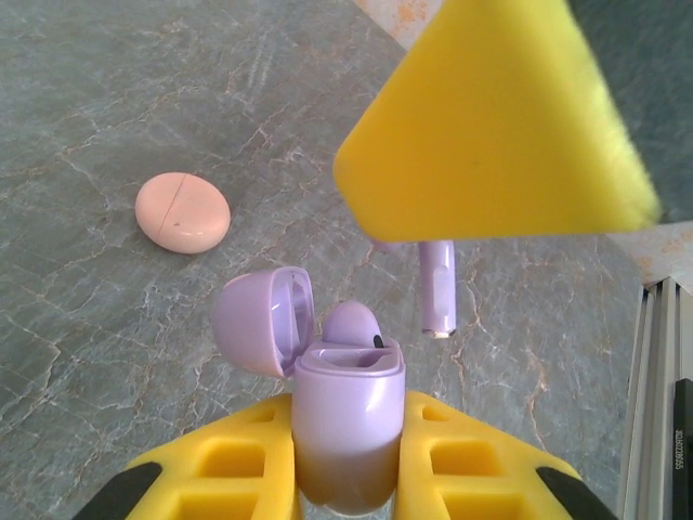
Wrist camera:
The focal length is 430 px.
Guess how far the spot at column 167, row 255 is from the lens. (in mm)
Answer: 227
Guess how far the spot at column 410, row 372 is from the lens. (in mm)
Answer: 261
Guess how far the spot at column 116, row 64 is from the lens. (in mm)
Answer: 295
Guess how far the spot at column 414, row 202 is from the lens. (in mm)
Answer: 60
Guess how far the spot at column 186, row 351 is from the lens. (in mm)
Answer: 202
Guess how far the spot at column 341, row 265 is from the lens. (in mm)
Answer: 286
